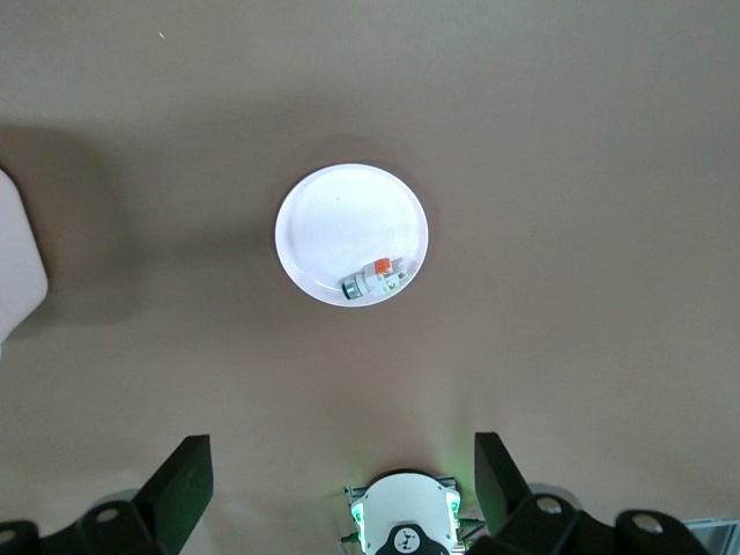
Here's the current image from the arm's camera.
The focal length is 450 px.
Is my end effector aligned on the white plate near (350,214) inside 5 centimeters? Answer yes or no.
Answer: no
What advance is still needed to bring the fingertips level with the white plate near (350,214)? Measure in centimetres. Round it. Just the number.
Answer: 39
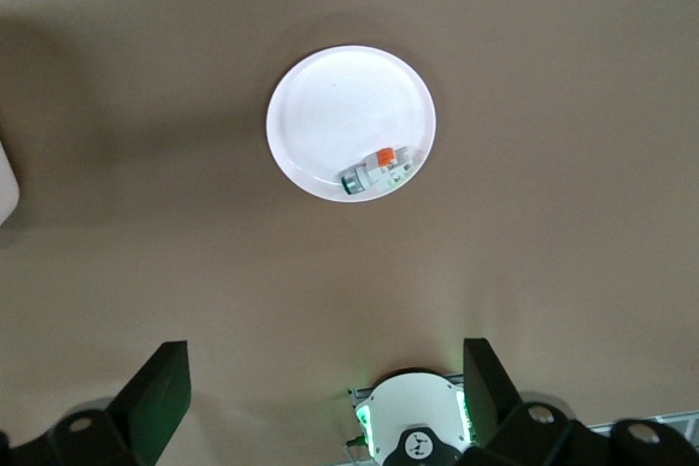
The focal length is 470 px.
What advance is still needed to bring the fingertips level with the white plate near (352,101)? Measure in centimetres. Round it. Just the number.
Answer: 36
